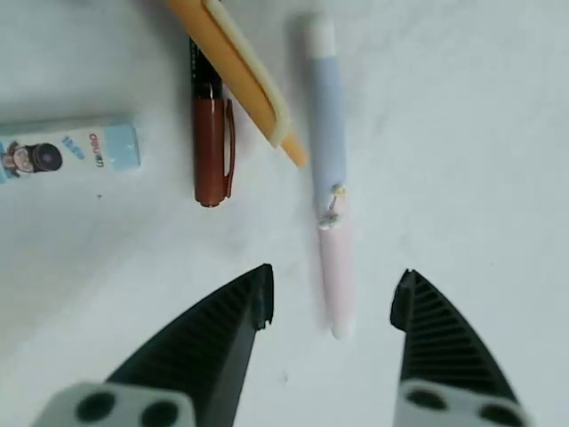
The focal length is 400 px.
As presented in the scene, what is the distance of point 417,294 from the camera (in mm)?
113

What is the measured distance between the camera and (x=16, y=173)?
0.136 metres

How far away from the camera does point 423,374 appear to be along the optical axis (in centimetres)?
8.3

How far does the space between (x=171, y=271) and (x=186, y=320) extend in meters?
0.076

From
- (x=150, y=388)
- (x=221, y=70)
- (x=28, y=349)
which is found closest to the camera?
(x=150, y=388)

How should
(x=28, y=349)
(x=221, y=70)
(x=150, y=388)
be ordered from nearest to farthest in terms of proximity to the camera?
(x=150, y=388) < (x=221, y=70) < (x=28, y=349)

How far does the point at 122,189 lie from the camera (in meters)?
0.157

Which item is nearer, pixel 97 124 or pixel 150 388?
pixel 150 388

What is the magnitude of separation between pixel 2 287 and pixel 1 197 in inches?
1.52

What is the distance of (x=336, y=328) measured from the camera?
0.203 metres

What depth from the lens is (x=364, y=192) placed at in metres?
0.181

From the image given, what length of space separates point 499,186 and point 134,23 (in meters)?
0.173

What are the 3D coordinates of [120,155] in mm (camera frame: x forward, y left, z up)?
(136, 59, 20)

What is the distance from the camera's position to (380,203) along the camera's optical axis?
0.605 ft

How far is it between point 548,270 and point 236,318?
0.194 meters

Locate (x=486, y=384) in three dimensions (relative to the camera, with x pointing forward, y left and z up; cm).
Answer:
(8.1, -3.9, -3.4)

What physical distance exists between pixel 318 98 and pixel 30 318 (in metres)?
0.149

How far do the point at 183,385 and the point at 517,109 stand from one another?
181mm

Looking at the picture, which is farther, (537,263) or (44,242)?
(537,263)

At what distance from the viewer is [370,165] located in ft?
0.582

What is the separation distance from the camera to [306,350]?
20.4 centimetres

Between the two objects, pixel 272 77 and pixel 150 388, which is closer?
pixel 150 388

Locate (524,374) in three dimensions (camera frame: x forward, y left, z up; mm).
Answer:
(248, -142, -99)
